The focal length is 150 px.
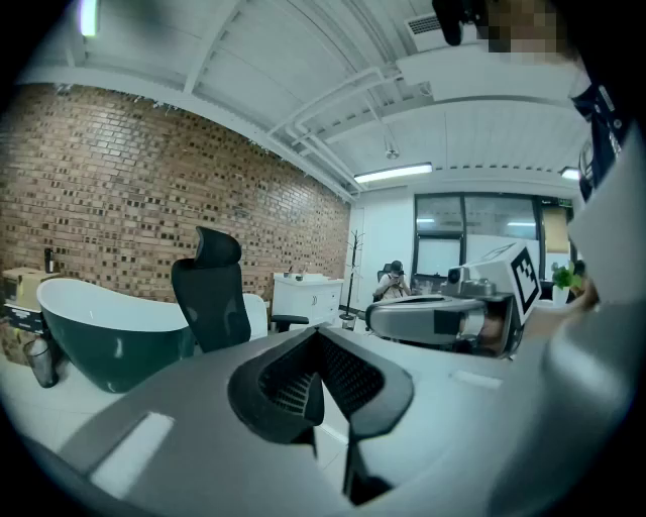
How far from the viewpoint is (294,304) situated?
174.6 centimetres

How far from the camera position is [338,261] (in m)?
3.253

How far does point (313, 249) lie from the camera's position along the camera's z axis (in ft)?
8.693

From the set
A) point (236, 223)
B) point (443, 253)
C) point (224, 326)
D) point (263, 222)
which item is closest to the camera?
point (224, 326)

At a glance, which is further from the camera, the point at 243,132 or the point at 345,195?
the point at 345,195

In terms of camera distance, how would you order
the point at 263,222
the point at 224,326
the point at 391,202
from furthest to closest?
the point at 391,202, the point at 263,222, the point at 224,326

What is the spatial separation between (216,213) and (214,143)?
82.5 cm

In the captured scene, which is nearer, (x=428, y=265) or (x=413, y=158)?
(x=413, y=158)

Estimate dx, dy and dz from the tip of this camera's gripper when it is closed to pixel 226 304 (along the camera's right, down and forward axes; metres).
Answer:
(-0.474, 0.185, 0.559)

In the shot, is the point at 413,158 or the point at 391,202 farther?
the point at 391,202

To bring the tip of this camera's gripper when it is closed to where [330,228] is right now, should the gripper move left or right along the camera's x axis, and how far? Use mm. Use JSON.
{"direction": "right", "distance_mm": 177}

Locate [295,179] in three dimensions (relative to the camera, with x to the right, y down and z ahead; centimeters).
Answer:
(-40.4, -120.4, 223.2)

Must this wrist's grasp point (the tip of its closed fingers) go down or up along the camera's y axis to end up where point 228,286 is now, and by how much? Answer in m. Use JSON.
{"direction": "down", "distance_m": 0.100}

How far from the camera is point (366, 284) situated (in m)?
3.103

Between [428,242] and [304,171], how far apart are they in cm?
269.6

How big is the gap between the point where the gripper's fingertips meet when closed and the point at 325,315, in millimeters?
2285

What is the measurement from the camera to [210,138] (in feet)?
4.064

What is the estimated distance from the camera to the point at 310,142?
1.891 m

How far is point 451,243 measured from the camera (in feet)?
7.845

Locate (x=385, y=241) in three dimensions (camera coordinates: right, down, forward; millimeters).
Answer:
(1290, -290, 2955)

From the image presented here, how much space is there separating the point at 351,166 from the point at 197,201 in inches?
103.75

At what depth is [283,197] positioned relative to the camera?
6.843ft

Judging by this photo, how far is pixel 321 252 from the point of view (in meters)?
2.816

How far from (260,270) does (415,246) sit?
2.866 meters

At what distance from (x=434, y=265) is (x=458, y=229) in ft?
2.729

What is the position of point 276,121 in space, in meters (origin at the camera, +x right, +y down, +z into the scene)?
(-0.648, -1.939, 1.742)

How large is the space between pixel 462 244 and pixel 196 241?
3980mm
